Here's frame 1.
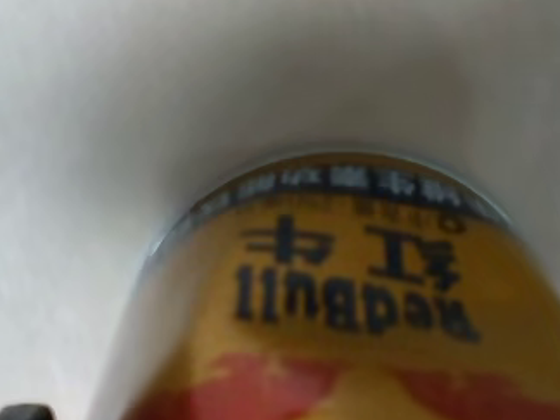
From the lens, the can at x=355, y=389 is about 3.5 inches away.
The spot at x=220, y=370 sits 3.6 inches from the camera.
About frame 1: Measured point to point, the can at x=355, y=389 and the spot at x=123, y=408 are 1.0 inches apart.
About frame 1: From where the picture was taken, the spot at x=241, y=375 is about 3.6 inches away.
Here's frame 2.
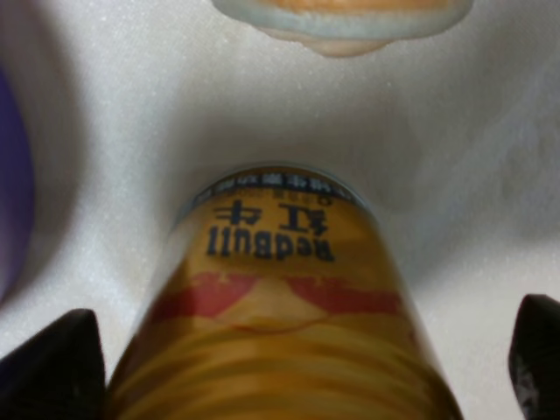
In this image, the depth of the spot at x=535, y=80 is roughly 5.5 inches.
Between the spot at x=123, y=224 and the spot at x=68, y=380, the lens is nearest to the spot at x=68, y=380.
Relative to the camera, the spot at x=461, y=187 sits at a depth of 6.0 inches.
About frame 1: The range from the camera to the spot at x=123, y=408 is 3.9 inches.
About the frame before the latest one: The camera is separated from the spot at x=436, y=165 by 6.0 inches.
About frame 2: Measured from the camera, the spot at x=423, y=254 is 6.4 inches away.
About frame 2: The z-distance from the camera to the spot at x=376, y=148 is 5.8 inches.
